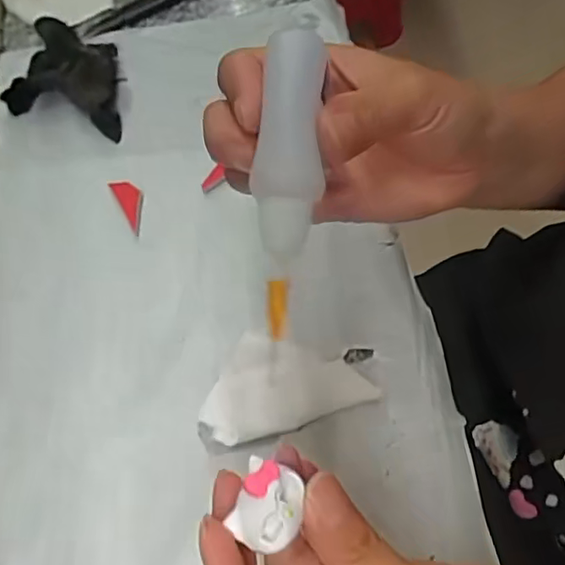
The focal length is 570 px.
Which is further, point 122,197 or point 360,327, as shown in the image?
point 122,197

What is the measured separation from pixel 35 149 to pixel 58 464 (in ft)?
0.666

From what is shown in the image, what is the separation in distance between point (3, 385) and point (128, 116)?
0.590ft

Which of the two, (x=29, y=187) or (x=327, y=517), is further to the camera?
(x=29, y=187)

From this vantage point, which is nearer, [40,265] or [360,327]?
[360,327]

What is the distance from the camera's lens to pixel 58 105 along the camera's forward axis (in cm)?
38.3

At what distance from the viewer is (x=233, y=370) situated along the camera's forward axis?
0.297m

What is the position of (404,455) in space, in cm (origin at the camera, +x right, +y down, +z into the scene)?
(5.9, 8.4, 27.6)

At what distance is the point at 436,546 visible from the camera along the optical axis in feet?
0.845

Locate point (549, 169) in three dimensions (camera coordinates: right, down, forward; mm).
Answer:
(124, -53, 258)

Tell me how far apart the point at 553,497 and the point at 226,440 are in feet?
0.569

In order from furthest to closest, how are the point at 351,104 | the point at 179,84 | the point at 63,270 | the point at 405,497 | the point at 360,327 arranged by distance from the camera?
the point at 179,84 → the point at 63,270 → the point at 360,327 → the point at 405,497 → the point at 351,104

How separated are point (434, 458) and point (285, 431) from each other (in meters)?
0.073

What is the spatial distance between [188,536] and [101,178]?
0.215m

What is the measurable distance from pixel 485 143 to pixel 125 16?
31.1 cm

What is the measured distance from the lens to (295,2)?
407 millimetres

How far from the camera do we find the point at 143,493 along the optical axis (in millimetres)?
279

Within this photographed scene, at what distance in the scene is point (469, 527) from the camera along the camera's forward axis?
0.260 metres

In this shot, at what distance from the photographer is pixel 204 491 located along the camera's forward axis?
0.275 metres

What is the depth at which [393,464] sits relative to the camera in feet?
0.901

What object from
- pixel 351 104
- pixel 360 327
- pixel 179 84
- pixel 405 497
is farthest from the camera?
pixel 179 84

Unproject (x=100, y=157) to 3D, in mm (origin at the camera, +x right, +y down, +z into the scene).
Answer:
(-114, -79, 365)

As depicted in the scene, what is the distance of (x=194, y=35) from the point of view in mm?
404
